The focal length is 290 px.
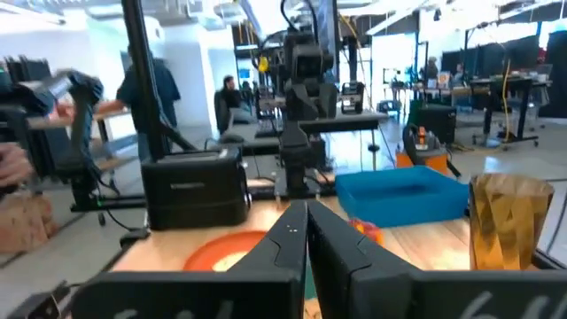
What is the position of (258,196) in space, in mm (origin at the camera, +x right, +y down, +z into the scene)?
(-63, 95, 796)

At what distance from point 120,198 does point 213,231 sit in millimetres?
378

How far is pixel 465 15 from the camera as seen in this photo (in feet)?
14.194

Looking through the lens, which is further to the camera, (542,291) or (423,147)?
(423,147)

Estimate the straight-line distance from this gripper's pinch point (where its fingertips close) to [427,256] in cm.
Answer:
48.2

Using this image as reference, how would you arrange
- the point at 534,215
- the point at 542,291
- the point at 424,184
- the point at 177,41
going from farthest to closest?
1. the point at 177,41
2. the point at 424,184
3. the point at 534,215
4. the point at 542,291

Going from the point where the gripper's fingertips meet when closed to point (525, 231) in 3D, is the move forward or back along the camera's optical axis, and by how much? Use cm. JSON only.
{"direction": "forward", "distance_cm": 25.2}

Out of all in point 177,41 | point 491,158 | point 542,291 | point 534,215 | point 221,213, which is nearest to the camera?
point 542,291

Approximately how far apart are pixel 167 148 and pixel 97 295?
771mm

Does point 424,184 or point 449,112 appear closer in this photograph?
point 424,184

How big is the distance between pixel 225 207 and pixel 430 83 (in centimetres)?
479.5

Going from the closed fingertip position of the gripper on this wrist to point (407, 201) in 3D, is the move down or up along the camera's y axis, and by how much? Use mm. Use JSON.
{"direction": "down", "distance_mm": 62}

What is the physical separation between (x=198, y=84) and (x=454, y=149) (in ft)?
13.764

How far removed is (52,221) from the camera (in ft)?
8.217

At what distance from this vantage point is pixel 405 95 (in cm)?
463.5

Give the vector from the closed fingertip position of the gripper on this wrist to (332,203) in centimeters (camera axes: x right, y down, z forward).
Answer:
(12.1, 8.7, 62.8)

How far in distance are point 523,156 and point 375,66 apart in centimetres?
233.6

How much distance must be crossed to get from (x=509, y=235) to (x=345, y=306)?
1.380 feet

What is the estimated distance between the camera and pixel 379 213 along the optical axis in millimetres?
587

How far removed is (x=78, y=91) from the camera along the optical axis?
0.806m

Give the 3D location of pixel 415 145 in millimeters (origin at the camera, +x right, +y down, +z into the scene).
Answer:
(1240, -150, 2655)

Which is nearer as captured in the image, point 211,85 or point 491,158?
point 491,158

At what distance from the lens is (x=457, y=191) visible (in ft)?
1.929

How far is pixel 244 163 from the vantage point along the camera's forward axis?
694mm

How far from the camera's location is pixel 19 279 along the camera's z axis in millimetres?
1915

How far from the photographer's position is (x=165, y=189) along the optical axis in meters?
0.635

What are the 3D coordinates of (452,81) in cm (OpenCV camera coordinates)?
(264.9, -125.2, 442.1)
